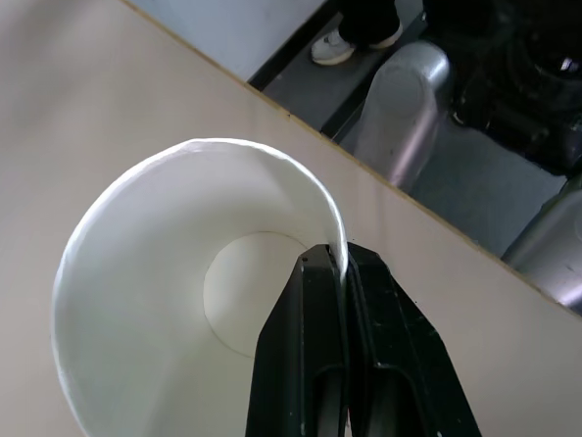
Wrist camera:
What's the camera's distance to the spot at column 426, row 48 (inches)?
14.1

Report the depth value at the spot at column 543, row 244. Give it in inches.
15.8

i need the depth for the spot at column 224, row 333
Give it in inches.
5.6

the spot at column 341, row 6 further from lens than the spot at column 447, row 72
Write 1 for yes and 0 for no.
1

